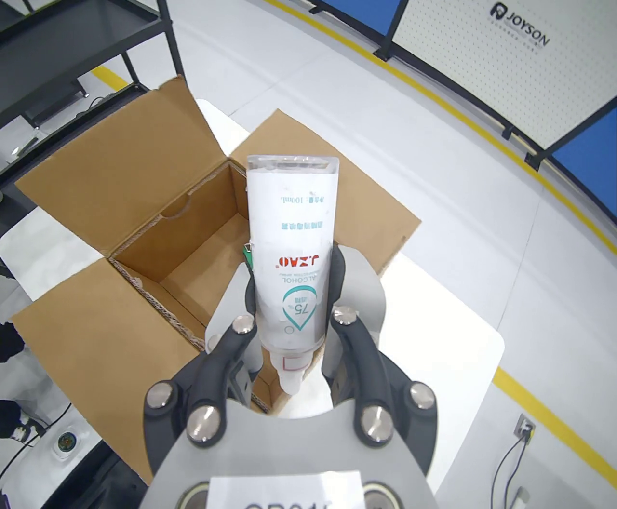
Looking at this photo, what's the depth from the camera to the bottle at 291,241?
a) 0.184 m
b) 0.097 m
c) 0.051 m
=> b
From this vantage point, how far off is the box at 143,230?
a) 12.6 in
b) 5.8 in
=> a
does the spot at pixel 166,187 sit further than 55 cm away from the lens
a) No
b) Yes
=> a
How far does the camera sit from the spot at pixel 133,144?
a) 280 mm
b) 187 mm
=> a
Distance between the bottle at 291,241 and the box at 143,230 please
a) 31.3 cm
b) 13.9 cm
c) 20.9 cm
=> a
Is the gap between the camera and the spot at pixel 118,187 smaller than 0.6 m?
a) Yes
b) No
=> a
